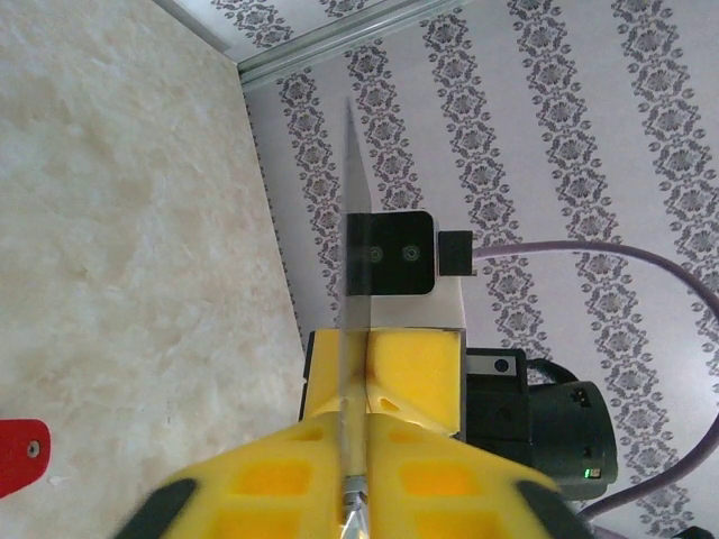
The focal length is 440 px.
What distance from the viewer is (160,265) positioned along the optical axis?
447mm

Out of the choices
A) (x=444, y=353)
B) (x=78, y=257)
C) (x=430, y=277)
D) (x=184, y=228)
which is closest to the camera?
(x=444, y=353)

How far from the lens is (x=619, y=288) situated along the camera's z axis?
2.112 feet

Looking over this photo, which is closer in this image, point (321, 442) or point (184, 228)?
point (321, 442)

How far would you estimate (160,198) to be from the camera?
472 mm

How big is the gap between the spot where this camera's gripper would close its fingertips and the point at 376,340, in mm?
37

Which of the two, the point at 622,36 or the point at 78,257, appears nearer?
the point at 78,257

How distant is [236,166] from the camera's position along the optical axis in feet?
2.140

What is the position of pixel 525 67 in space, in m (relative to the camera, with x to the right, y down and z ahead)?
(0.266, -0.315, 0.673)

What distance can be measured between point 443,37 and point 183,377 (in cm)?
63.7

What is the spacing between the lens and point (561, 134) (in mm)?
661

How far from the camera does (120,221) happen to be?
1.349 feet

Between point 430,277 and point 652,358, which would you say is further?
point 652,358

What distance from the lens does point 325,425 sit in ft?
0.273

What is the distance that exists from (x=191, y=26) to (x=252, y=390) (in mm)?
522

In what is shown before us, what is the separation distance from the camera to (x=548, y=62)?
0.662 metres

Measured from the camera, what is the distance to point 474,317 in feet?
2.322

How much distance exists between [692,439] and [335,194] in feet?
2.141

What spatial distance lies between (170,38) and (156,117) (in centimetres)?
14.2

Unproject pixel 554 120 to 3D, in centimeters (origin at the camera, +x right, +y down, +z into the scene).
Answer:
(30.6, -23.0, 66.3)

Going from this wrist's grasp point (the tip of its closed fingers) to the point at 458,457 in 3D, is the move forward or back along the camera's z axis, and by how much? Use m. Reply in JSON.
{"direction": "back", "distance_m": 0.023}

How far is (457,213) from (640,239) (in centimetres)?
26.4

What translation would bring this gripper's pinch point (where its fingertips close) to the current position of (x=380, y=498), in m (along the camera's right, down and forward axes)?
(0.003, -0.004, -0.034)

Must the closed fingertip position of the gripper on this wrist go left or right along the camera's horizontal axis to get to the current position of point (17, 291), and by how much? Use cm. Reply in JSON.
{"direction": "left", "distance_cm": 23.4}

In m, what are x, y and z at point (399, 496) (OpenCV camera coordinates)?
(0.006, 0.031, 0.060)

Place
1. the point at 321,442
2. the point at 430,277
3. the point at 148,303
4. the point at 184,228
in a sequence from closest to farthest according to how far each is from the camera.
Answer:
the point at 321,442 < the point at 430,277 < the point at 148,303 < the point at 184,228

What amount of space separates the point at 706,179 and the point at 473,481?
736mm
